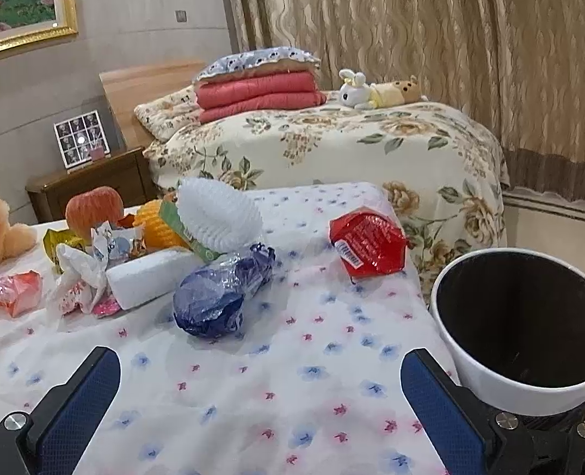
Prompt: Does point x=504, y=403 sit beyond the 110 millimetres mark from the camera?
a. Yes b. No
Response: a

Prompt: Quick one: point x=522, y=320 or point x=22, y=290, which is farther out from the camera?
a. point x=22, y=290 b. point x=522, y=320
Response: b

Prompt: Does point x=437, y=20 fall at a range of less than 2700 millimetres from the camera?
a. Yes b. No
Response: a

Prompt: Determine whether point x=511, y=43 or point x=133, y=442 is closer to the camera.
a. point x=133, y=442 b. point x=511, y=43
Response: a

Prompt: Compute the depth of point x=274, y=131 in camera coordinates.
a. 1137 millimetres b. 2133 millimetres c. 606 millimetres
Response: a

